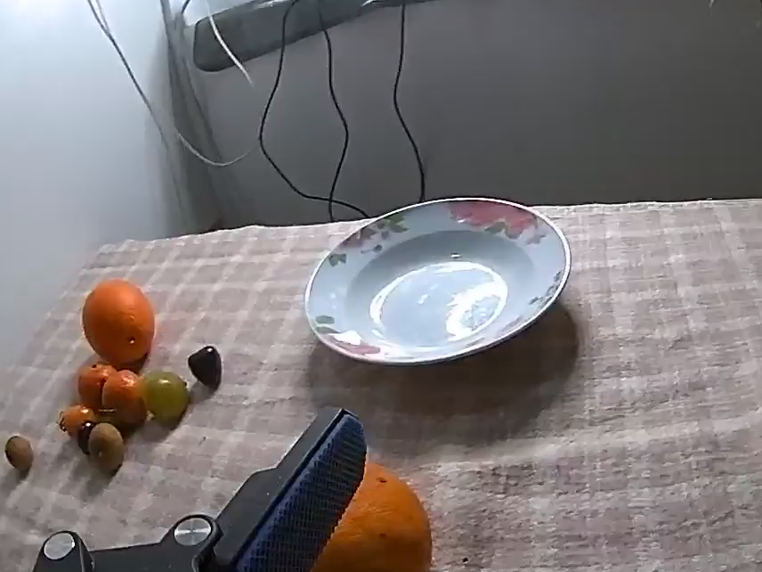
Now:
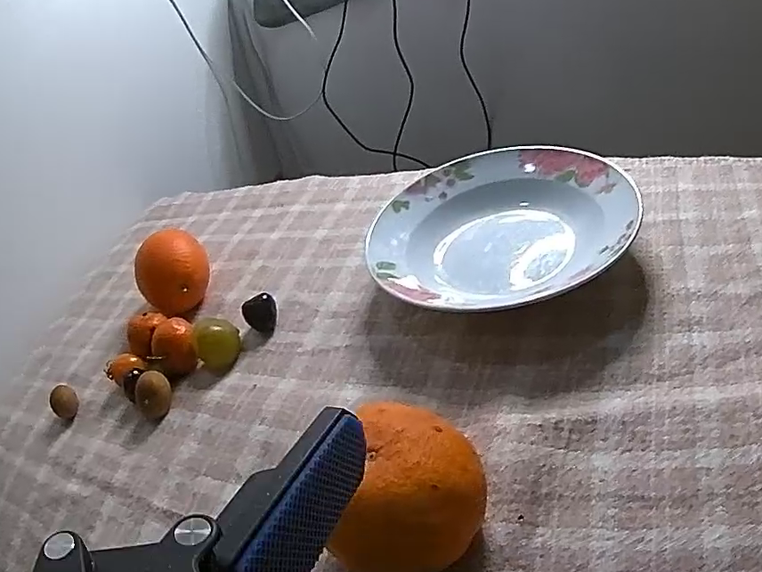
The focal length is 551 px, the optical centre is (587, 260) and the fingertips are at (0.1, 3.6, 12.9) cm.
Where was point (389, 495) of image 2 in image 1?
[342, 543]
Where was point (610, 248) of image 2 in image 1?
[540, 298]
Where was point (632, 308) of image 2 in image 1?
[562, 356]
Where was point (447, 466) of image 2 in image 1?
[393, 514]
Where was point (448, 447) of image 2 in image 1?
[392, 496]
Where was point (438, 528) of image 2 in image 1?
out of view
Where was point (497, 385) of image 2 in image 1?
[436, 434]
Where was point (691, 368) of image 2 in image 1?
[621, 412]
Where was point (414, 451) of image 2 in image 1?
[362, 502]
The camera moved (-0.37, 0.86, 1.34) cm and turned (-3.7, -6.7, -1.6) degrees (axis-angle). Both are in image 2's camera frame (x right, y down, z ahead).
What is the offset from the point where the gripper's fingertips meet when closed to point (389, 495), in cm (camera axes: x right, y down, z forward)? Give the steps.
Same point in image 1: (342, 543)
Lens distortion: too large to triangulate
Estimated depth ≈ 17.3 cm
Right of the camera ≈ -7.0 cm
Down from the camera ≈ 8.3 cm
Offset = (right, down, depth) − fingertips = (-7.0, 8.3, 17.3) − (0.1, 3.6, 12.9) = (-7.1, 4.7, 4.4) cm
Would the fingertips close on that exact spot? no
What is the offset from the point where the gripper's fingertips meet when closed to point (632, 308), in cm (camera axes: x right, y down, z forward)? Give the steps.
Same point in image 1: (562, 356)
Lens distortion: small
Corrected for the turn = (562, 356) rotated by (3.7, 6.7, 1.6) degrees = (624, 320)
Disparity in y = 320 − 308 = 12 px
Pixels from centre = 320 − 260 = 60 px
Depth = (focal length × move down − pixels from centre × move ahead) ÷ disparity = (551 × 0.86 − 60 × 1.34) ÷ 12 = (473.86 − 80.4) ÷ 12 = 393.46 ÷ 12 = 32.8 cm
Right of the camera = (x − centre x) × depth ÷ focal length = (632 − 587) × 32.8 ÷ 551 = 2.7 cm
Down from the camera = (y − centre y) × depth ÷ focal length = (308 − 260) × 32.8 ÷ 551 = 2.9 cm
Offset = (right, down, depth) − fingertips = (2.7, 2.9, 32.8) − (0.1, 3.6, 12.9) = (2.6, -0.7, 19.9) cm
Would the fingertips close on that exact spot? no
